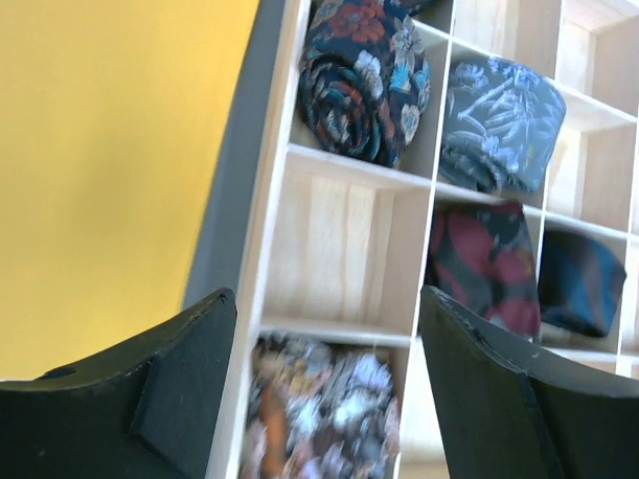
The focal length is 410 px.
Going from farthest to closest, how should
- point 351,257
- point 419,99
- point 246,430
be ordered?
point 351,257
point 419,99
point 246,430

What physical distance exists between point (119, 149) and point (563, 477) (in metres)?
0.25

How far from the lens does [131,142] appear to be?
241 mm

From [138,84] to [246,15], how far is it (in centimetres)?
9.5

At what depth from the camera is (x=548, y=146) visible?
300 mm

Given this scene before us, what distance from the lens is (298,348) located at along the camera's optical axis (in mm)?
223

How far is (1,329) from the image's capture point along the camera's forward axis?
0.687 ft

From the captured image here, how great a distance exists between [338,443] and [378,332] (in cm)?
7.5

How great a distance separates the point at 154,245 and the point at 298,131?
13.0 cm

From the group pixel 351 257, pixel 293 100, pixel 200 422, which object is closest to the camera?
pixel 200 422

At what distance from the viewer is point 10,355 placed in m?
0.21

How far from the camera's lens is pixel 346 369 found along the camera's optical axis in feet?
0.78

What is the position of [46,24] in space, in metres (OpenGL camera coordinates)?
(-0.152, 0.120, -0.228)

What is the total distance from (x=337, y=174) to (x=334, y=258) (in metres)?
0.06

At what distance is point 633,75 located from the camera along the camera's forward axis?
38.6cm

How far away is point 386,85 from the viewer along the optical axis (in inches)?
9.87

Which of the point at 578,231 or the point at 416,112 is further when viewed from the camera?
the point at 578,231

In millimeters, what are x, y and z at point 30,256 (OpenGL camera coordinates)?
(-154, -9, -217)

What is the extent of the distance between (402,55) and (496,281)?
0.16 metres

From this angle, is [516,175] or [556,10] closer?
[516,175]

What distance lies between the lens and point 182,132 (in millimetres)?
257

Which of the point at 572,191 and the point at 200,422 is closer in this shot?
the point at 200,422

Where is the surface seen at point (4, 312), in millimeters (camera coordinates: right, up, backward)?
(-163, -38, -210)
